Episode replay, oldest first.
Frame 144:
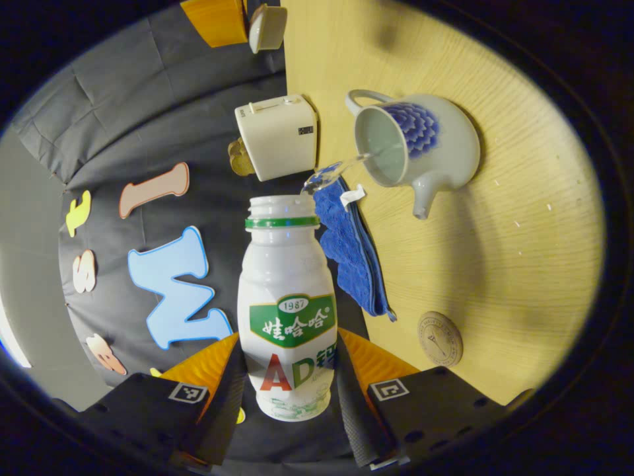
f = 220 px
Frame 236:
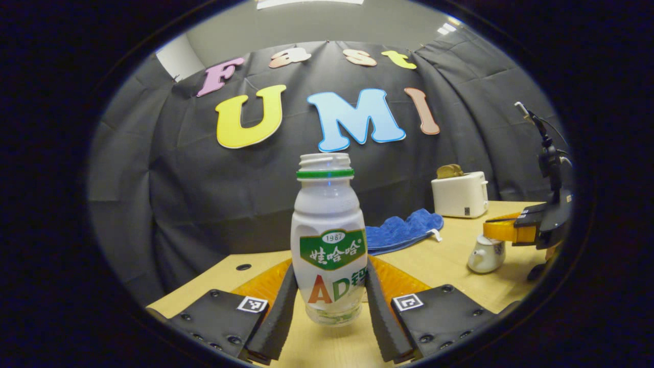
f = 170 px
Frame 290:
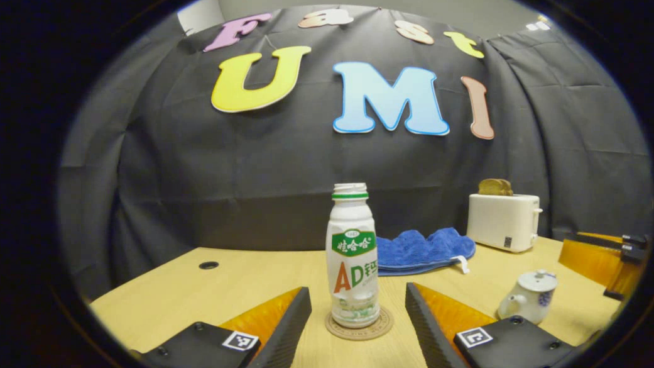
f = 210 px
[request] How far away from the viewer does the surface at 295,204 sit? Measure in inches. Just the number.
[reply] 21.9
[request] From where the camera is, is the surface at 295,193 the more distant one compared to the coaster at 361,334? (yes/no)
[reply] yes
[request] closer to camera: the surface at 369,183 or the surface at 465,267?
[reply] surface at 465,267
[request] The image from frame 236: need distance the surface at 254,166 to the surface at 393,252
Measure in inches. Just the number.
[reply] 23.4
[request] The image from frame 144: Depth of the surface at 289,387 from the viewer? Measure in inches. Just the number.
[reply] 3.8
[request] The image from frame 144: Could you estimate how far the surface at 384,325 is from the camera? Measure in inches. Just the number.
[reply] 17.4
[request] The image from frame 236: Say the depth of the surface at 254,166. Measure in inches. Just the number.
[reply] 23.3
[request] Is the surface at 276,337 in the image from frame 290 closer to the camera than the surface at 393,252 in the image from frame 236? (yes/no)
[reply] yes
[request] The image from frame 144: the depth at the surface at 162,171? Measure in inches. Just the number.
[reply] 21.0
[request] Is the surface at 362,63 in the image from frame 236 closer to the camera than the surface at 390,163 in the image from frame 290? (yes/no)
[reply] no
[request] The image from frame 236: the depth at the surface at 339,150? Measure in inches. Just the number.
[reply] 23.8
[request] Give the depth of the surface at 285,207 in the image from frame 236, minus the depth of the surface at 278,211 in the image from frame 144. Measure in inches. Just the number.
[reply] 19.1
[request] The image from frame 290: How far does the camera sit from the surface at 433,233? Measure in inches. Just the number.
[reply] 20.6
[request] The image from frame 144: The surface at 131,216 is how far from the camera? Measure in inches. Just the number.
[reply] 19.6
